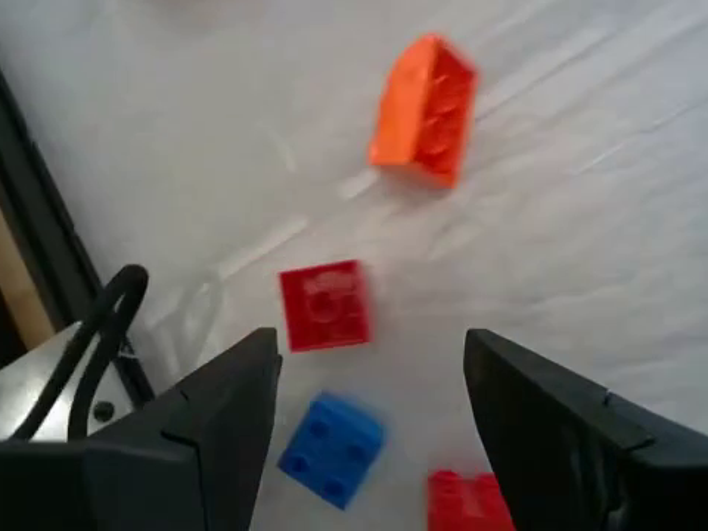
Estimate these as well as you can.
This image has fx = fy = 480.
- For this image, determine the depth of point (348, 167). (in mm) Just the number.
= 208
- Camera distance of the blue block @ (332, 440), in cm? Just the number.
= 18.2
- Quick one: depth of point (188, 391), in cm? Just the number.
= 7.3
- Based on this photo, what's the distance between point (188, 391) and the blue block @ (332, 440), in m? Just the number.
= 0.121
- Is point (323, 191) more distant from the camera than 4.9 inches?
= Yes.
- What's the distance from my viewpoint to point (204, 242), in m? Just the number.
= 0.214
